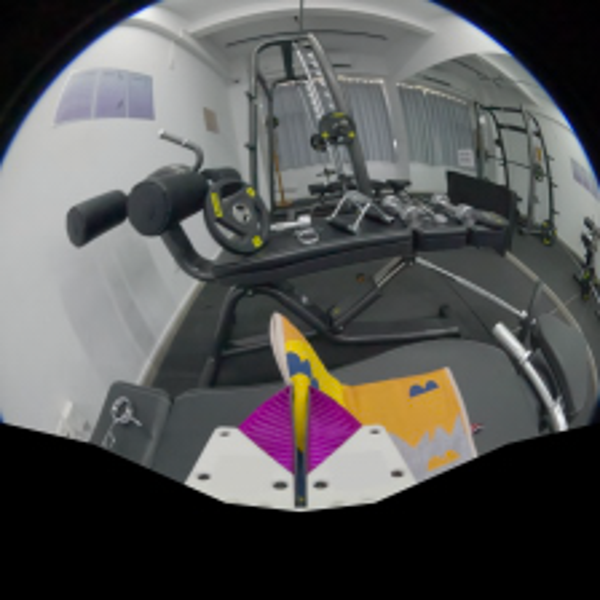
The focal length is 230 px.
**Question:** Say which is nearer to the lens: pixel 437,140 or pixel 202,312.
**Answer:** Pixel 202,312

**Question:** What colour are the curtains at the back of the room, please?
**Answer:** Grey

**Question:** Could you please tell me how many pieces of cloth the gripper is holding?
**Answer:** The gripper is holding one piece of cloth.

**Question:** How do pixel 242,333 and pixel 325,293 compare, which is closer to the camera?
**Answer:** Pixel 242,333

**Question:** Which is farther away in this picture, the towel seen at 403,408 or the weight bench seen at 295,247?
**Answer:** The weight bench

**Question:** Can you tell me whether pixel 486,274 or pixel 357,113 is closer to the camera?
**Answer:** Pixel 486,274

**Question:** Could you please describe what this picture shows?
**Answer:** A gripper holds a patterned cloth over a dark padded surface in a room full of gym equipment, with a padded bench and metal racks behind it.

